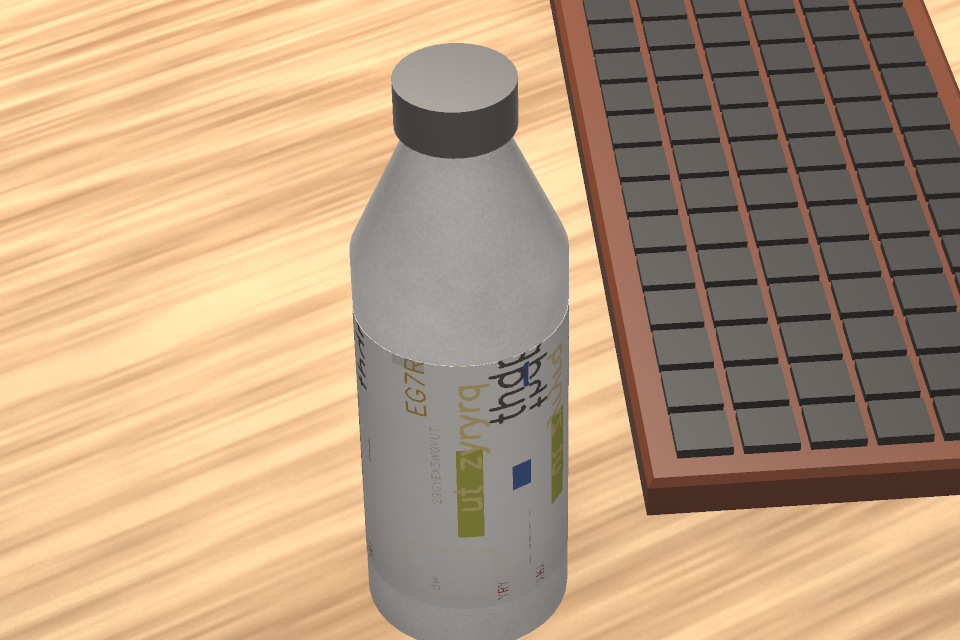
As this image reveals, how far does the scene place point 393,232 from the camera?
63.1cm

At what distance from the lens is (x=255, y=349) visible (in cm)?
80.1

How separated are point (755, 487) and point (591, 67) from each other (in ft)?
0.699

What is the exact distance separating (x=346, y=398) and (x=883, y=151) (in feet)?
0.651

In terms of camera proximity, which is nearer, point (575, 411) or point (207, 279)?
point (575, 411)

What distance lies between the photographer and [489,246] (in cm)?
62.6

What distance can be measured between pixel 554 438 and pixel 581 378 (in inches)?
4.64

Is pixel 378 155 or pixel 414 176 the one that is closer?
pixel 414 176

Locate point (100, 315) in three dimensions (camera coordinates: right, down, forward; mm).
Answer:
(-118, -1, 815)

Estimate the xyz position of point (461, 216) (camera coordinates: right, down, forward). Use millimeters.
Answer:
(-4, -25, 623)

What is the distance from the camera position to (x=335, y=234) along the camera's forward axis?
2.778ft

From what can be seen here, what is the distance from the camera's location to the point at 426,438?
65.6 centimetres

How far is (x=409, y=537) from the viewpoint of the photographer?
68.0 cm

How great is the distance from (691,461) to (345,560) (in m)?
0.101

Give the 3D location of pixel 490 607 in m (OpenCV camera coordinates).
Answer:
(0.003, 0.076, 0.691)

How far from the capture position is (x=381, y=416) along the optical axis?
26.03 inches

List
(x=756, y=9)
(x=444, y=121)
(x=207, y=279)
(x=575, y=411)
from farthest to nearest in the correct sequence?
(x=756, y=9)
(x=207, y=279)
(x=575, y=411)
(x=444, y=121)

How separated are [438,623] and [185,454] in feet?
0.358

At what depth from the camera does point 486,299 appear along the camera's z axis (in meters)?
0.629

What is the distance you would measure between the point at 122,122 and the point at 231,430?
0.170 m

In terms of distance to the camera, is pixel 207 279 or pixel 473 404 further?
pixel 207 279

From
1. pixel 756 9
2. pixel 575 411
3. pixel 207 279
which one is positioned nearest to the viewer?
pixel 575 411

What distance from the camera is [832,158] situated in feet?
2.775
